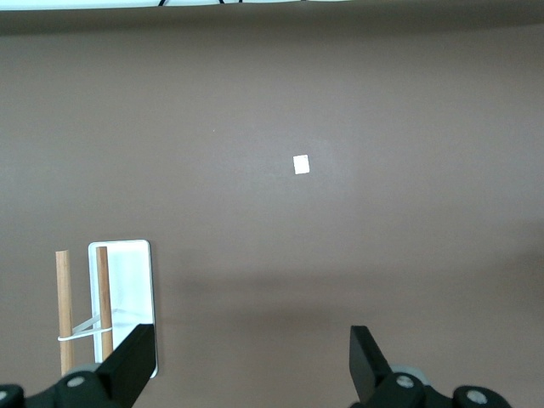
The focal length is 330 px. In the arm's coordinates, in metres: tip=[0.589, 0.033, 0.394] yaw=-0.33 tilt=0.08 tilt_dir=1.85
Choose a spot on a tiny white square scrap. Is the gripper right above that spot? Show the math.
Tiny white square scrap: pixel (301, 161)
Going straight down, the gripper lands at: (279, 237)
Gap right in the picture ≈ 0.039 m
Gap up in the picture ≈ 0.129 m
Picture right, in the arm's axes = (cos(yaw), sin(yaw)) = (cos(-0.33), sin(-0.33)) = (0.946, -0.324)
Picture up, in the arm's axes = (-sin(yaw), cos(yaw)) = (0.324, 0.946)
Move = gap right × picture right + gap up × picture up = 0.039 × (0.946, -0.324) + 0.129 × (0.324, 0.946) = (0.079, 0.109) m
Target = tip + move = (0.589, 0.033) + (0.079, 0.109) = (0.668, 0.142) m
Distance to move = √(0.079² + 0.109²) = 0.135 m
Lined up (within 0.02 m)? 0.135 ≥ 0.02, so no
